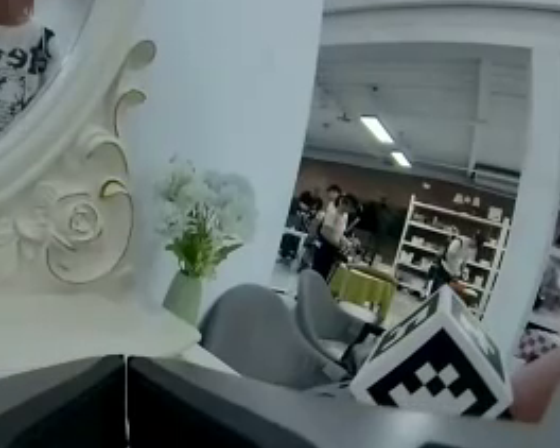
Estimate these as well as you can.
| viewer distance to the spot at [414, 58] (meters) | 2.717 |
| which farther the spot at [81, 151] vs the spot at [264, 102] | spot at [264, 102] |
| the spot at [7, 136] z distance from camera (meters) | 0.214 |
